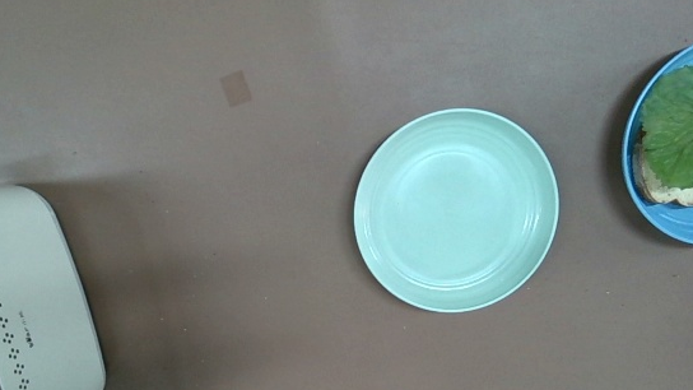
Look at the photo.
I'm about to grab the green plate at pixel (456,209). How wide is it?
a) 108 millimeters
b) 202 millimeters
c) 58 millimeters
b) 202 millimeters
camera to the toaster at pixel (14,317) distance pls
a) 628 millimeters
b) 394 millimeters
b) 394 millimeters
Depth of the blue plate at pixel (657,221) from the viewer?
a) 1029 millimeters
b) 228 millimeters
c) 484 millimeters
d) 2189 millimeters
c) 484 millimeters
